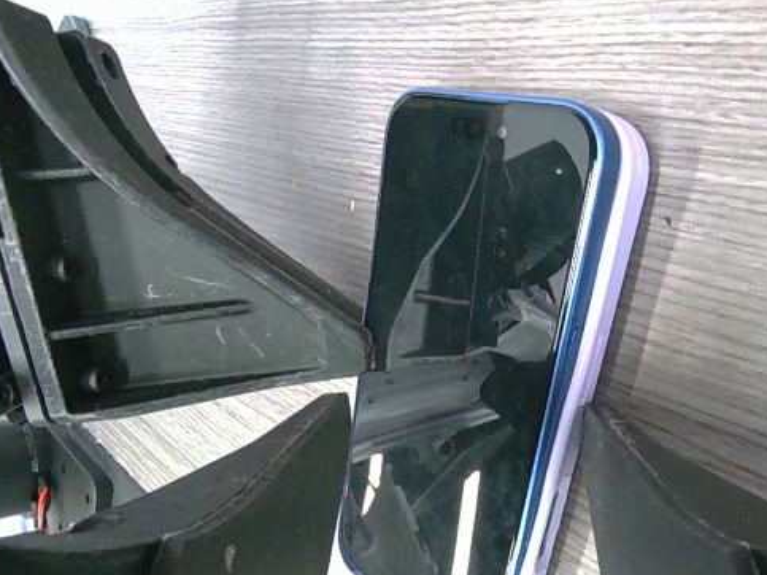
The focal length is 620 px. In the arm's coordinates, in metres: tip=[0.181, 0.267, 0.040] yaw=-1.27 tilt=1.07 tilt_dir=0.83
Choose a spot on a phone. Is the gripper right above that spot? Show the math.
Phone: at (470, 364)
Going straight down, the gripper lands at: (481, 417)
Offset right in the image ≈ -0.003 m
Offset up in the image ≈ 0.013 m
Image right, in the arm's axes = (cos(yaw), sin(yaw)) = (cos(-1.27), sin(-1.27)) = (0.296, -0.955)
Image up, in the arm's axes = (-sin(yaw), cos(yaw)) = (0.955, 0.296)
Move = offset right * image right + offset up * image up = -0.003 * (0.296, -0.955) + 0.013 * (0.955, 0.296) = (0.012, 0.007) m
Target = tip + move = (0.181, 0.267) + (0.012, 0.007) = (0.193, 0.274) m
Length of the move = sqrt(0.012^2 + 0.007^2) = 0.014 m
Lined up (within 0.02 m)? 0.014 < 0.02, so yes
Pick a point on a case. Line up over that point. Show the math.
Case: at (621, 235)
Going straight down, the gripper lands at: (481, 417)
Offset right in the image ≈ 0.036 m
Offset up in the image ≈ 0.041 m
Image right, in the arm's axes = (cos(yaw), sin(yaw)) = (cos(-1.27), sin(-1.27)) = (0.296, -0.955)
Image up, in the arm's axes = (-sin(yaw), cos(yaw)) = (0.955, 0.296)
Move = offset right * image right + offset up * image up = 0.036 * (0.296, -0.955) + 0.041 * (0.955, 0.296) = (0.050, -0.022) m
Target = tip + move = (0.181, 0.267) + (0.050, -0.022) = (0.231, 0.245) m
Length of the move = sqrt(0.050^2 + (-0.022)^2) = 0.055 m
Lined up before moving (within 0.02 m)? 0.055 >= 0.02, so no
